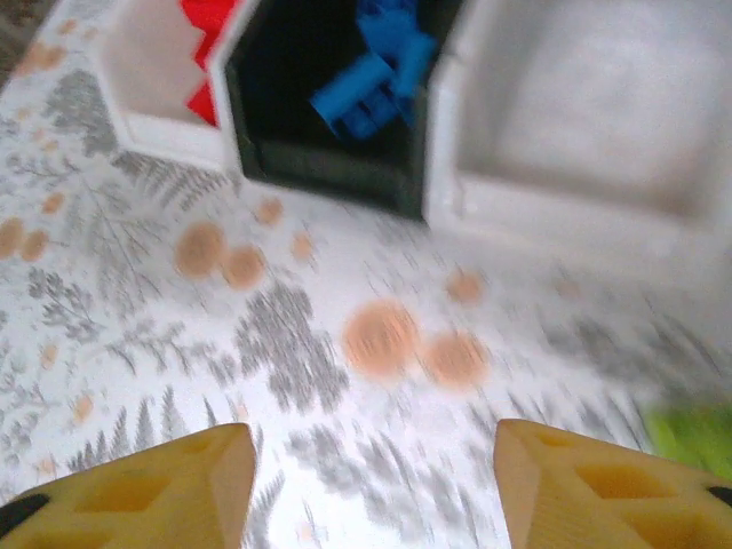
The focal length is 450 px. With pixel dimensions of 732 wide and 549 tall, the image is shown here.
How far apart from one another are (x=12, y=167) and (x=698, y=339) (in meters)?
0.55

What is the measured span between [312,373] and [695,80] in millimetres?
251

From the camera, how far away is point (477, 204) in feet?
0.69

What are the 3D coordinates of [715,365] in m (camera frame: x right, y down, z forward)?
(0.146, 0.039, 0.186)

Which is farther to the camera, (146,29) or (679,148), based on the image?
(146,29)

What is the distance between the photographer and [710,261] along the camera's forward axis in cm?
18.0

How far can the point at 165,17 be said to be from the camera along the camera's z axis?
0.33 metres

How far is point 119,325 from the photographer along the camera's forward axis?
0.31 metres

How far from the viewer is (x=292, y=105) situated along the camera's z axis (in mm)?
281

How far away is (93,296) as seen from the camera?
327mm

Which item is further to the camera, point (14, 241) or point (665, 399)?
point (14, 241)

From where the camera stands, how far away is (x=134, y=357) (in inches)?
11.65

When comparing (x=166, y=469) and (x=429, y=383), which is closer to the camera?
(x=166, y=469)

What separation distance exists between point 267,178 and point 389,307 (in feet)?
0.34

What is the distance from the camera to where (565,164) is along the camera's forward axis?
9.21 inches

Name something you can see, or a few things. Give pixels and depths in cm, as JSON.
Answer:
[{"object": "black bin", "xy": [320, 172], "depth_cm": 24.8}]

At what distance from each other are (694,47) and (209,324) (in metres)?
0.31

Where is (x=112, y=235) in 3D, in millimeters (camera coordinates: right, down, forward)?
(-197, -30, 340)
